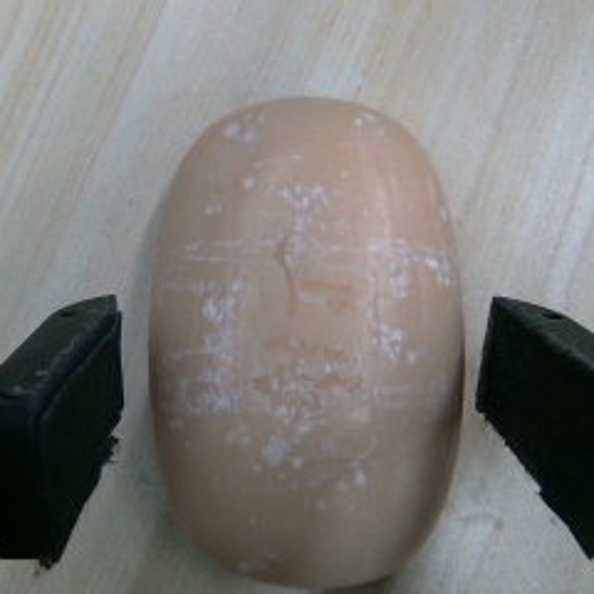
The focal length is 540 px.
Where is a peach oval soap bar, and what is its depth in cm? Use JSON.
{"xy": [308, 318], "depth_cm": 9.2}
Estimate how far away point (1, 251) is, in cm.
12.4
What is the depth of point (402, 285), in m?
0.094
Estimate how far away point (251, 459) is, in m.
0.090
